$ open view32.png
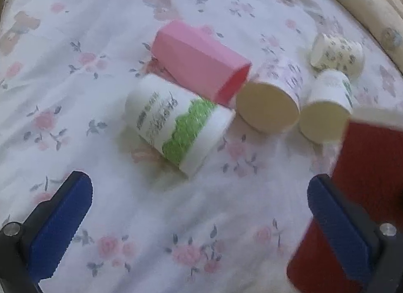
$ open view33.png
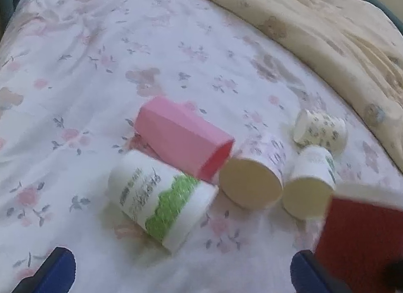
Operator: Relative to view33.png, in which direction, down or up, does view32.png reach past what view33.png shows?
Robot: down
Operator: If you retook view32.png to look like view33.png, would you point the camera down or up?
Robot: up
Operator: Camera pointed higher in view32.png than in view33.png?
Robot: no
